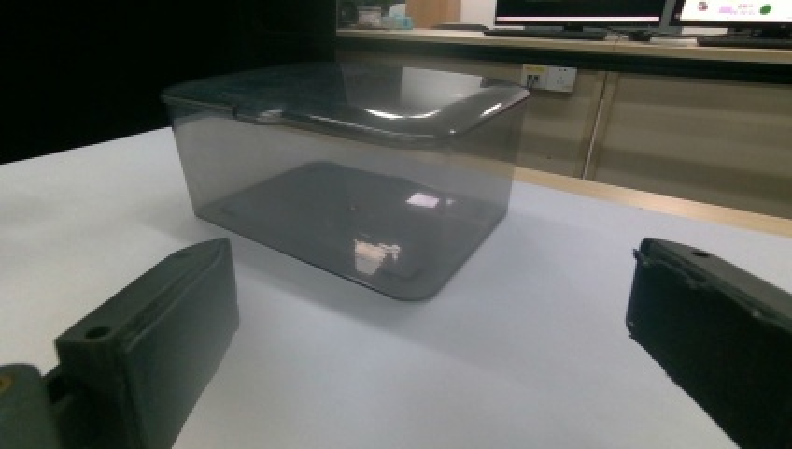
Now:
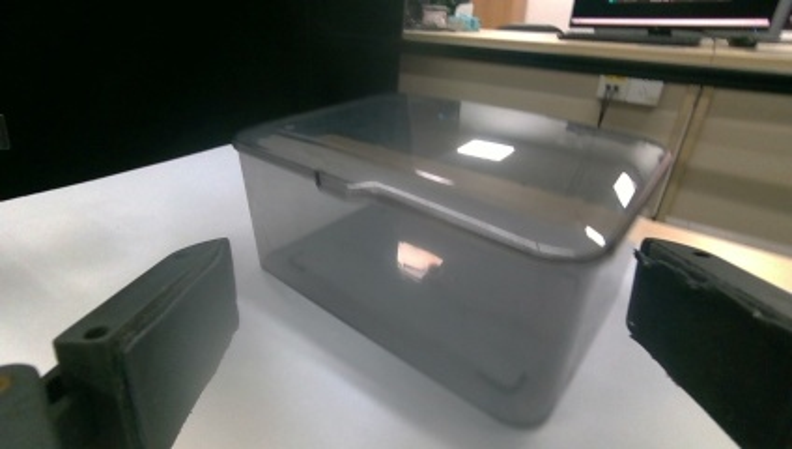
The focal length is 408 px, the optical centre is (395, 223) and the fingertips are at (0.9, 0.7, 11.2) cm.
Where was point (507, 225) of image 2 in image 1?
[385, 126]
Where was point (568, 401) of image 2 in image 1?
[456, 284]
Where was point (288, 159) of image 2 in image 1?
[208, 100]
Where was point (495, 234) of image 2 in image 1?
[373, 131]
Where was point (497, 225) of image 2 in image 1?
[378, 127]
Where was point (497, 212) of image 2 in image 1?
[381, 119]
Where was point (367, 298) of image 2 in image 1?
[289, 223]
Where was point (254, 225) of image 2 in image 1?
[188, 176]
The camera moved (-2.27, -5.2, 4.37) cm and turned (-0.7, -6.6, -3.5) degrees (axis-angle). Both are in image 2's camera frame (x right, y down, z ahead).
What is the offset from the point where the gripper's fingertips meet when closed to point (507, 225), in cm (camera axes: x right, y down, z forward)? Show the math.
Match in image 1: (385, 126)
Lens distortion: small
Without the rotation = (385, 126) rotated by (0.7, 6.6, 3.5) degrees = (438, 121)
Shift in y = 121 - 225 = -104 px
Pixels from centre = 121 - 223 = -102 px
Depth = (focal length * move down - pixels from centre * move ahead) / shift = (408 * (-5.2) - (-102) * 4.37) / (-104) = (-2121.6 - (-445.74)) / (-104) = -1675.86 / (-104) = 16.1 cm
Right of the camera = (x - centre x) * depth / focal length = (507 - 395) * 16.1 / 408 = 4.4 cm
Down from the camera = (y - centre y) * depth / focal length = (225 - 223) * 16.1 / 408 = 0.1 cm
Offset = (right, down, depth) - fingertips = (4.4, 0.1, 16.1) - (0.9, 0.7, 11.2) = (3.5, -0.6, 4.9) cm
Between the fingers? no
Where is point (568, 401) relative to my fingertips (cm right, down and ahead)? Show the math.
Match in image 1: (456, 284)
Lens distortion: small
Without the rotation = (456, 284) rotated by (0.7, 6.6, 3.5) degrees = (501, 285)
Shift in y = 285 - 401 = -116 px
Pixels from centre = 285 - 223 = 62 px
Depth = (focal length * move down - pixels from centre * move ahead) / shift = (408 * (-5.2) - 62 * 4.37) / (-116) = (-2121.6 - 270.94) / (-116) = -2392.54 / (-116) = 20.6 cm
Right of the camera: about 8.9 cm
Down from the camera: about 9.1 cm
Offset = (right, down, depth) - fingertips = (8.9, 9.1, 20.6) - (0.9, 0.7, 11.2) = (8.0, 8.4, 9.4) cm
Between the fingers? no
